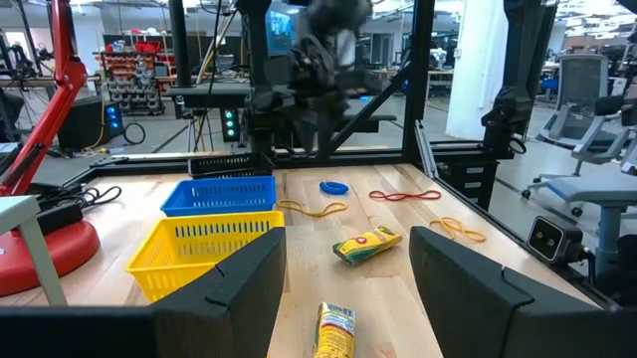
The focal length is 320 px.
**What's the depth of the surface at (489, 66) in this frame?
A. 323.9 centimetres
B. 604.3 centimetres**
A

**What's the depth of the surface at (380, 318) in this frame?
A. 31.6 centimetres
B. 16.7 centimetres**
A

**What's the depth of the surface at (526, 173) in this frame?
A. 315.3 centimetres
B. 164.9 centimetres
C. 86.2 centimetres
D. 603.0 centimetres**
A

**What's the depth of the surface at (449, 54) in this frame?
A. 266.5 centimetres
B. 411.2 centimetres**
B

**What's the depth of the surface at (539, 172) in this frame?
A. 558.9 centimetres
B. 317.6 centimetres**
B

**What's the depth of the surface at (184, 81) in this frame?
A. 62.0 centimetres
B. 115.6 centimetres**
B

